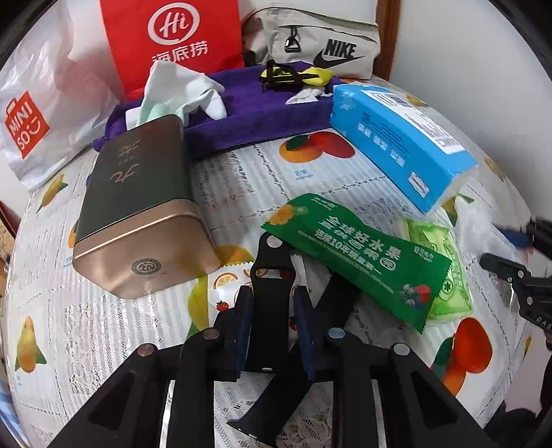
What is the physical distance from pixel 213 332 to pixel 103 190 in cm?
10.3

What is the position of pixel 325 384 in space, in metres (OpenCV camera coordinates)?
(0.029, 0.090, 0.094)

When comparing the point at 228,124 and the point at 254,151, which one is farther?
the point at 254,151

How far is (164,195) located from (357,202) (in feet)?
0.478

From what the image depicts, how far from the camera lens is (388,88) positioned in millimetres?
404

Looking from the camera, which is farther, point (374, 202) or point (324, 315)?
point (374, 202)

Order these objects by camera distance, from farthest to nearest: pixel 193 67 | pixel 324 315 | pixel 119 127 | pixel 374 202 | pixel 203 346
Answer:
pixel 193 67 → pixel 119 127 → pixel 374 202 → pixel 324 315 → pixel 203 346

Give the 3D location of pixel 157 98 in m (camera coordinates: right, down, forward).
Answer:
(-0.127, -0.140, 0.181)

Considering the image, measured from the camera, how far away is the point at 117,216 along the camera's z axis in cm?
8.5

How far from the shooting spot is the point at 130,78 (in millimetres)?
245

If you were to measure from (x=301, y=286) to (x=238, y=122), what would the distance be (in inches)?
6.30

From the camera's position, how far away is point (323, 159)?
0.671 feet

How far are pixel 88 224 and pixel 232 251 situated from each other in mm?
96

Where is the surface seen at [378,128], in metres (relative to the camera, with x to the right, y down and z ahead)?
(0.096, -0.092, 0.174)

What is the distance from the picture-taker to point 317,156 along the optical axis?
0.206 m

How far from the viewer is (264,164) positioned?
7.79 inches

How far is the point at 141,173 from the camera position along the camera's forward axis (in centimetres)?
10.3

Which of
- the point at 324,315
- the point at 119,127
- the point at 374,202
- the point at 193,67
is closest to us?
the point at 324,315

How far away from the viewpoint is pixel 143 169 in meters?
0.105

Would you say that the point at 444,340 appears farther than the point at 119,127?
No

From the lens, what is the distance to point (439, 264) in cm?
10.3

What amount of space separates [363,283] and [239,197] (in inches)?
4.51

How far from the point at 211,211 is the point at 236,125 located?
0.089 meters
